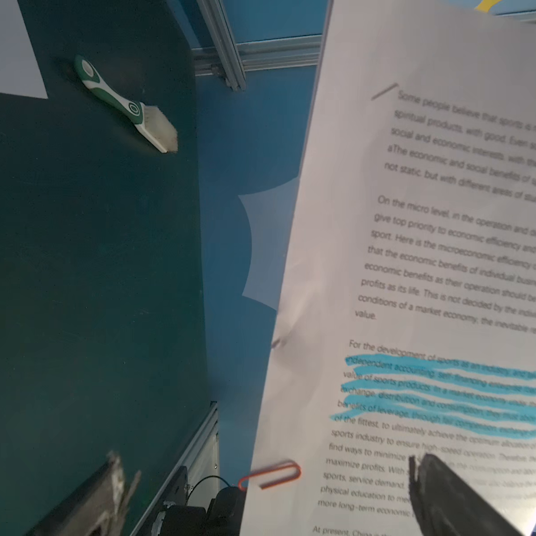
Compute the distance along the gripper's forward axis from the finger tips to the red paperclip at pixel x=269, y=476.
about 34 mm

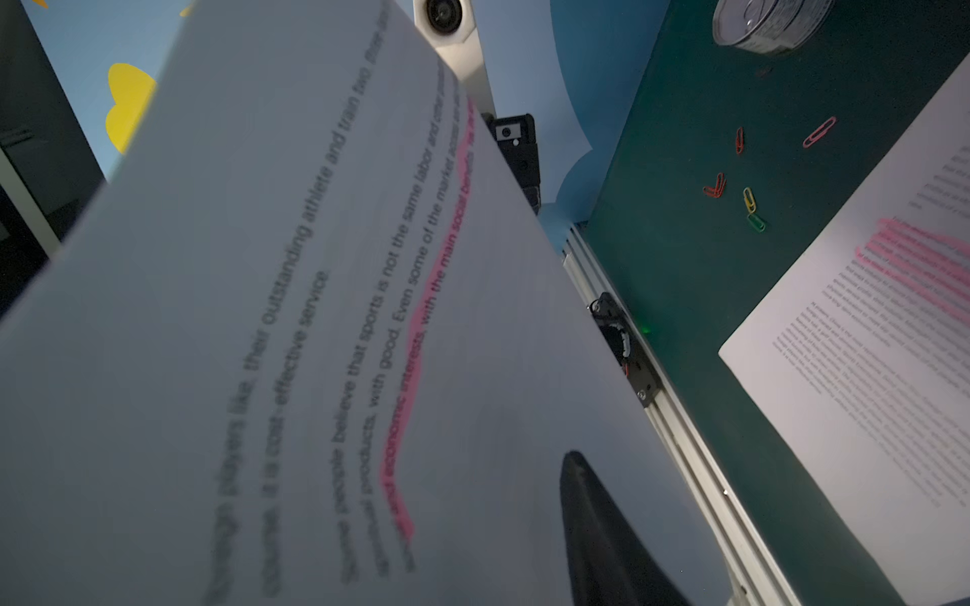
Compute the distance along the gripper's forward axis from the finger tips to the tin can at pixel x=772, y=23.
about 324 mm

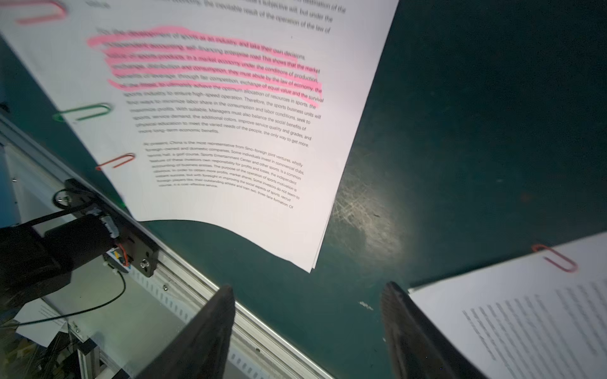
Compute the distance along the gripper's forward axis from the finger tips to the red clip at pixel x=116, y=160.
about 214 mm

